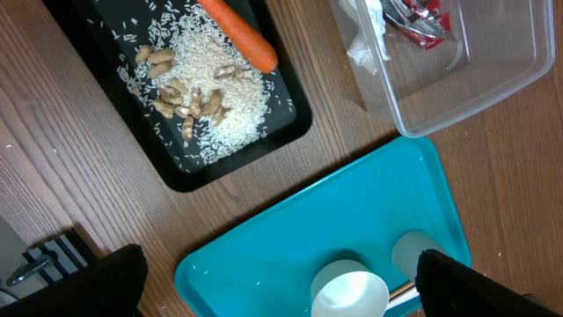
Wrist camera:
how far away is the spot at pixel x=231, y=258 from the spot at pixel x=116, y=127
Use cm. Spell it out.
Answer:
twenty-three centimetres
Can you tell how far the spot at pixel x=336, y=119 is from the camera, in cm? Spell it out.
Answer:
thirty-eight centimetres
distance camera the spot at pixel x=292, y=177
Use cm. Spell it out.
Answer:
thirty-nine centimetres
